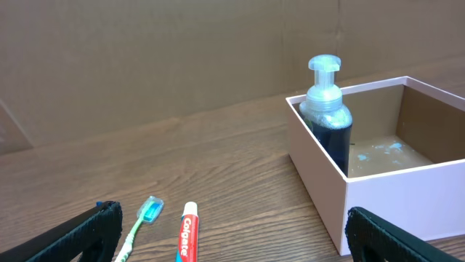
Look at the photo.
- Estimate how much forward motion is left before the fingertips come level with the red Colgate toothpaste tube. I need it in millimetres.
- Estimated 133 mm.
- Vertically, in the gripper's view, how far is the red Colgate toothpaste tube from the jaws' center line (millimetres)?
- I'd say 151 mm down.
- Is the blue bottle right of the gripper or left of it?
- The answer is right.
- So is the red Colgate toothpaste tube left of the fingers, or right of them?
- Left, that's it.
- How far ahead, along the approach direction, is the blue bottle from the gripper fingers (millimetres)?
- 187 mm more.
